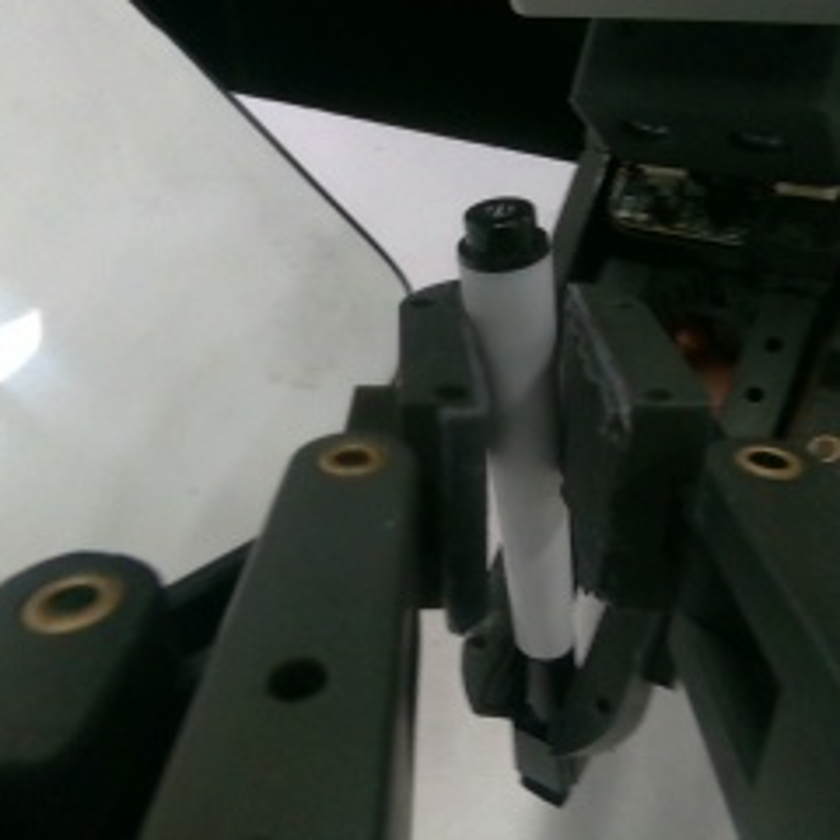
What's the minimum gripper opening that fits around the black cap near (505,243), in centimeters? Just the number.
=> 1.0
What distance separates the black cap near (505,243) from the camera, in centimeters? Just the number.
=> 9.9
